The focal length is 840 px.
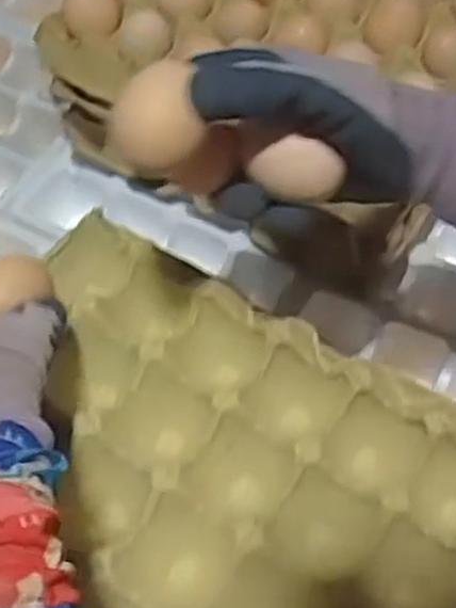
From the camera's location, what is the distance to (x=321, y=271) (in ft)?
1.962

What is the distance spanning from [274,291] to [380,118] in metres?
0.306

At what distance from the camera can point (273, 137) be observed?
36.6 centimetres

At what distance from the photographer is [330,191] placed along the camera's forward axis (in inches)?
15.06

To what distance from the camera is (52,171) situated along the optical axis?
2.272ft

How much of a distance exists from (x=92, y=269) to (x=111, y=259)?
0.041 feet

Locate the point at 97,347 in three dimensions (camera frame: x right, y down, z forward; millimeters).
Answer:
(-70, 23, 465)

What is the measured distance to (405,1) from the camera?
22.55 inches

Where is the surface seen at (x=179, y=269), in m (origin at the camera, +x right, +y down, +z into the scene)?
(-0.028, -0.021, 0.502)

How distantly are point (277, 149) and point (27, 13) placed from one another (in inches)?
21.62

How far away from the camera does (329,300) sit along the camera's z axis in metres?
0.612

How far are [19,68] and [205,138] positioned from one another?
0.475 metres

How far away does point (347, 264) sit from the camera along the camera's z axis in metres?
0.595

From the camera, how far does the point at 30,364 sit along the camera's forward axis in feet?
1.147

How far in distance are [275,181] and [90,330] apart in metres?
0.144

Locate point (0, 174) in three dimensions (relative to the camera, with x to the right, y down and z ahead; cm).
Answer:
(-18.8, -10.9, 71.5)

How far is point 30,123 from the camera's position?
28.72 inches
